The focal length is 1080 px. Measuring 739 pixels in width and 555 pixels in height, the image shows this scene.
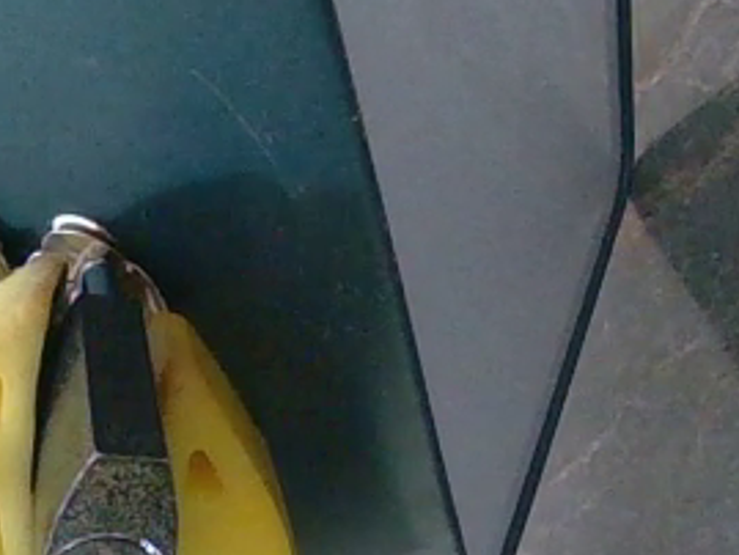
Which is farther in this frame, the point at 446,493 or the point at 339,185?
the point at 446,493

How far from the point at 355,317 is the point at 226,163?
24 mm

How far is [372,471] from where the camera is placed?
14.5cm

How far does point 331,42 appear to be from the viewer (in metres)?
0.099

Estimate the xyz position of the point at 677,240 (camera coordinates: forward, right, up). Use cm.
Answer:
(23.6, 6.3, 0.7)

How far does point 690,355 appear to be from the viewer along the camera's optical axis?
0.225 m

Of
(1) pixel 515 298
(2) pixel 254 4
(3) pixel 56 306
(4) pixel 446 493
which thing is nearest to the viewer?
(2) pixel 254 4

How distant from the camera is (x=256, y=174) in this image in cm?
11.3

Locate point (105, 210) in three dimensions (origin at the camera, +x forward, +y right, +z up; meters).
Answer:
(0.126, -0.031, 0.008)

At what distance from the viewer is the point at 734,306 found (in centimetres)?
21.4

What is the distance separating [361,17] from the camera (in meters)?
0.103

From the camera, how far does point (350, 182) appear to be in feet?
0.357

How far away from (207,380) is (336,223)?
2.6 cm

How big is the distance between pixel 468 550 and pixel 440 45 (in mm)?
71

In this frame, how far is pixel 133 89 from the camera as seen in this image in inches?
4.34

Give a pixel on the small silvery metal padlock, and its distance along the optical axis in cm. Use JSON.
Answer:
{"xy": [108, 454], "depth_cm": 9.7}

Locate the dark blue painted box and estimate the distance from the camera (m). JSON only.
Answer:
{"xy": [245, 56], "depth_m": 0.102}

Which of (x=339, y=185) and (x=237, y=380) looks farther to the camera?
(x=237, y=380)

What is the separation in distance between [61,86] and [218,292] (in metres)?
0.031
